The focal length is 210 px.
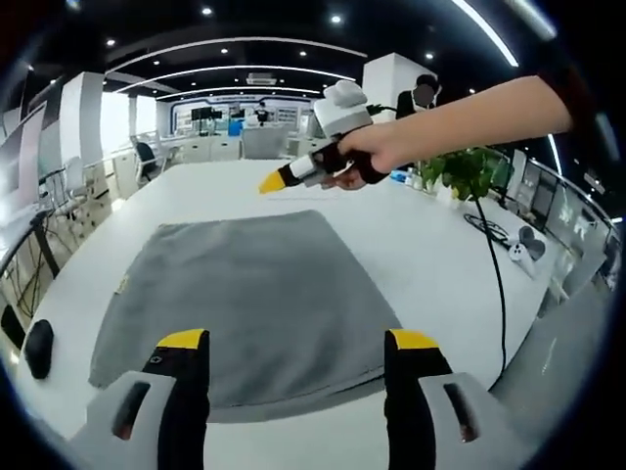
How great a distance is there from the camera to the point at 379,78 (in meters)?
2.763

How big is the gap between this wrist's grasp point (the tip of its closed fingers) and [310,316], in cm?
10.6

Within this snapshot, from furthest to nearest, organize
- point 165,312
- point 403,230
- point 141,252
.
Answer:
point 403,230 → point 141,252 → point 165,312

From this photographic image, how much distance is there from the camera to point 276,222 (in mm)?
414

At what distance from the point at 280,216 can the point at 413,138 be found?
1.005 feet

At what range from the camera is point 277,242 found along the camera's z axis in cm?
35.1

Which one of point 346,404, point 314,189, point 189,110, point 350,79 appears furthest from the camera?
point 189,110

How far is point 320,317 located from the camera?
223 millimetres

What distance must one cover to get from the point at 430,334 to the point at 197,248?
1.220 ft

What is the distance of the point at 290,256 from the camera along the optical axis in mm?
319

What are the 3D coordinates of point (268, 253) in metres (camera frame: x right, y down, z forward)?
(-0.059, 0.023, 0.323)

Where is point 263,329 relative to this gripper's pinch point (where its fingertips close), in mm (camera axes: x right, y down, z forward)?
(-42, 46, 77)

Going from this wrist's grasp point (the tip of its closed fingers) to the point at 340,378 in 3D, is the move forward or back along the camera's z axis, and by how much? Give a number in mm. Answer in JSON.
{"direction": "forward", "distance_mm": 37}

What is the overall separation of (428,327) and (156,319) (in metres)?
0.336

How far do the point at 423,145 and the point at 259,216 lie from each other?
0.335 meters

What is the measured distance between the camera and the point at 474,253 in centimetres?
39.4

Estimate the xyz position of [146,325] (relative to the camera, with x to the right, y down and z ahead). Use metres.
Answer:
(-0.186, 0.102, 0.172)

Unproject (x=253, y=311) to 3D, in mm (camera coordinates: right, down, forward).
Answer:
(-59, 84, 222)

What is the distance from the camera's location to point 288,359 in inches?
6.87

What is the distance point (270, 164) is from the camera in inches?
36.32

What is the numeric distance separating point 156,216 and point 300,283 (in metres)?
0.390

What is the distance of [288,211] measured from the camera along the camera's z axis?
47.0 cm

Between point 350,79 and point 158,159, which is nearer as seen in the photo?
point 158,159

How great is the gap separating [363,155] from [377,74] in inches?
160.63

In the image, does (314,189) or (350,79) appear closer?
(314,189)

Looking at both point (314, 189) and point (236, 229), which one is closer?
point (236, 229)

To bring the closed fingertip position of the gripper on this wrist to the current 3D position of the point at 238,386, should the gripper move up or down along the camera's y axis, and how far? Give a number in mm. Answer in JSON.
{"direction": "down", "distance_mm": 80}
